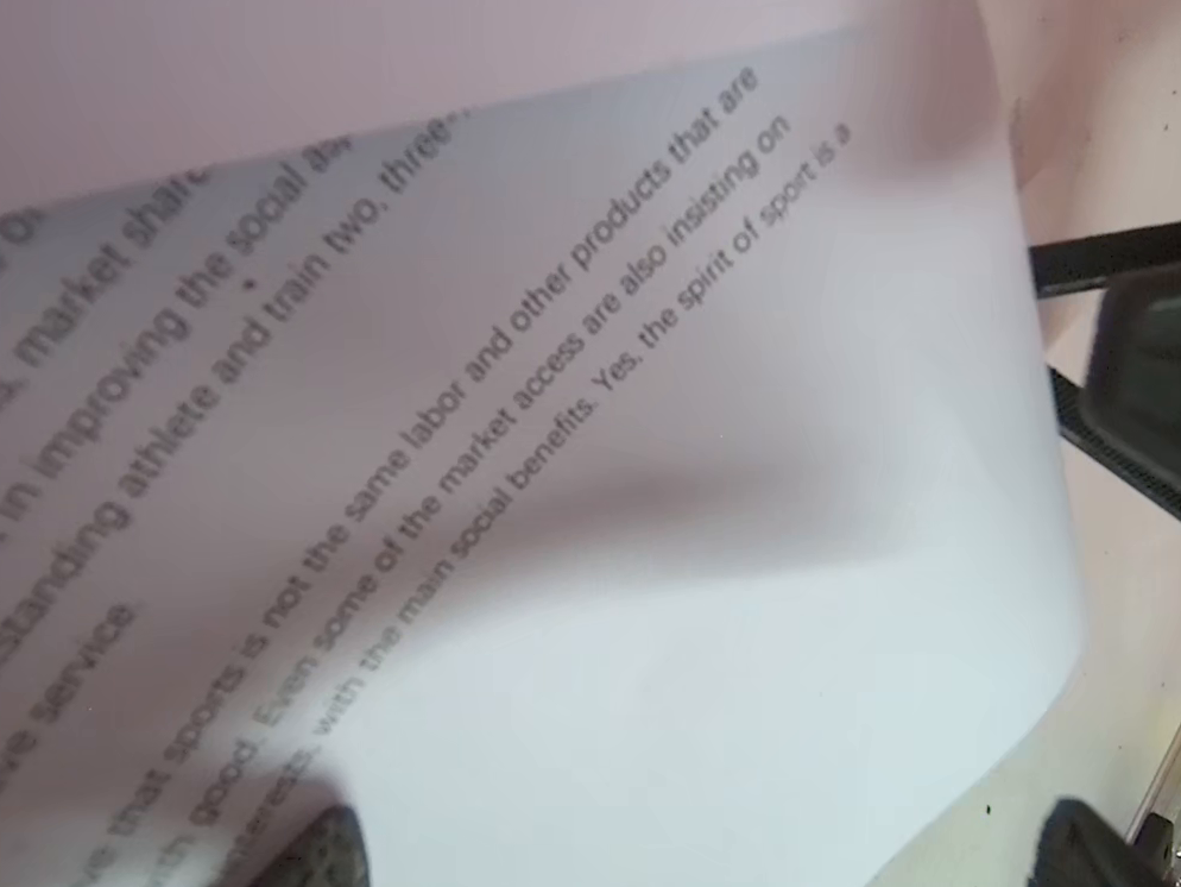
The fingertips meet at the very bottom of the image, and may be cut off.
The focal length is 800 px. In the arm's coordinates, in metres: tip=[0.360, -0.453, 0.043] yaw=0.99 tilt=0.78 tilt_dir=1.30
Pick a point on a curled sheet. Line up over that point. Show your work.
Curled sheet: at (657, 691)
Spot straight below the gripper: (556, 753)
Offset right in the image ≈ 0.016 m
Offset up in the image ≈ 0.003 m
Image right, in the arm's axes = (cos(yaw), sin(yaw)) = (cos(0.99), sin(0.99)) = (0.549, 0.836)
Image up, in the arm's axes = (-sin(yaw), cos(yaw)) = (-0.836, 0.549)
Move = offset right · image right + offset up · image up = 0.016 · (0.549, 0.836) + 0.003 · (-0.836, 0.549) = (0.006, 0.015) m
Goal = tip + move = (0.360, -0.453) + (0.006, 0.015) = (0.366, -0.438) m
Distance to move = √(0.006² + 0.015²) = 0.016 m
Lined up before moving (within 0.02 m)? 0.016 < 0.02, so yes
